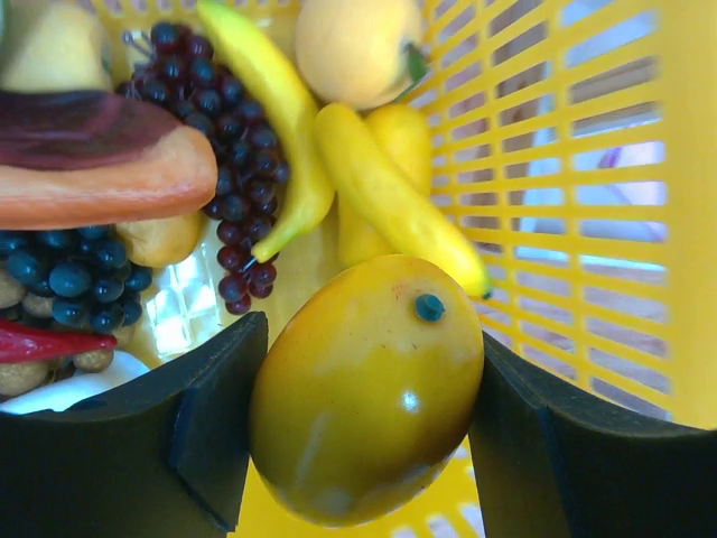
Looking through the camera, the yellow-orange mango @ (364, 392) is about 9.8 cm away.
The z-distance from the camera to the spot at pixel (629, 228) is 18.2 cm.
The nearer to the camera, of the spot at pixel (291, 429) and the spot at pixel (9, 293), is the spot at pixel (291, 429).
